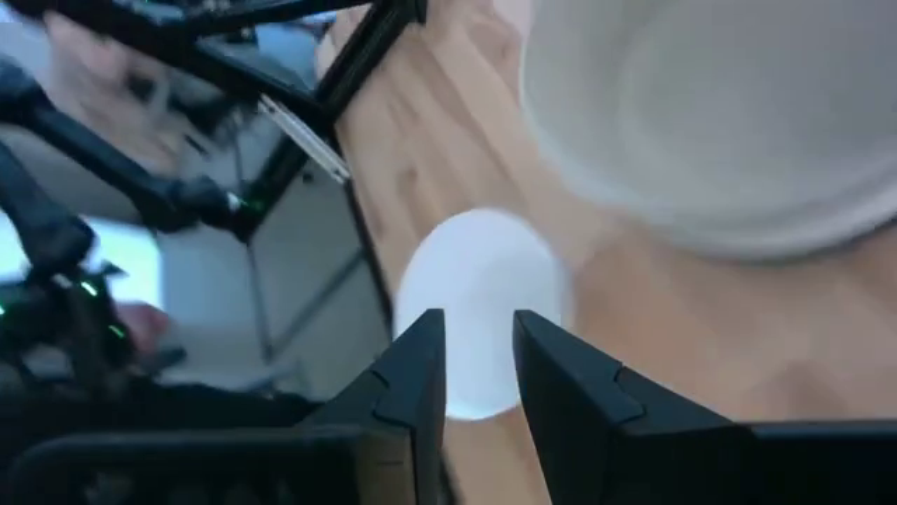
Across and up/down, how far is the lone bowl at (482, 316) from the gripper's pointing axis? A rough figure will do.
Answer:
It's 2 centimetres to the right and 14 centimetres down in the gripper's frame.
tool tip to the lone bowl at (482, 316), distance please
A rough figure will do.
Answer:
The lone bowl at (482, 316) is 30 centimetres away.
